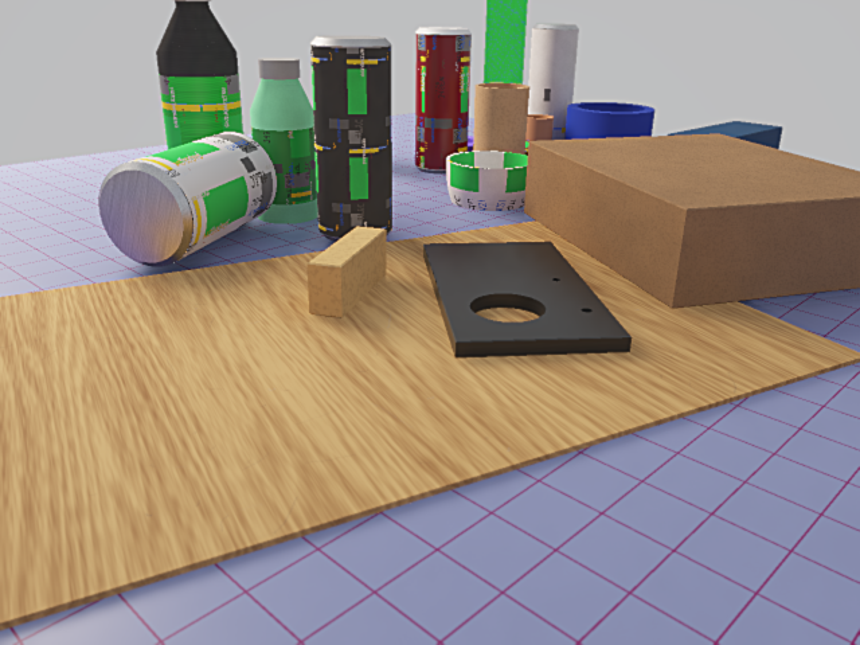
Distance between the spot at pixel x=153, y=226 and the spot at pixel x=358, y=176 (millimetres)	134
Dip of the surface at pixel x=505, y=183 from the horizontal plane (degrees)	87
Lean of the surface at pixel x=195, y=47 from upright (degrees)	29
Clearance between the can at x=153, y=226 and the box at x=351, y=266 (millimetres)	94
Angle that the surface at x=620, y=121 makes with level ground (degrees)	90
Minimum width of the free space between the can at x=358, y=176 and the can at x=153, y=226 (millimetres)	37
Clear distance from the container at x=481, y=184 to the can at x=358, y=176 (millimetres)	91
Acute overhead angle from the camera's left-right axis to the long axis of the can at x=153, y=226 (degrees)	74
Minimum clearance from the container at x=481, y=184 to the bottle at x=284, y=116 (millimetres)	112
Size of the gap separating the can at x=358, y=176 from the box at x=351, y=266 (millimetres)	55
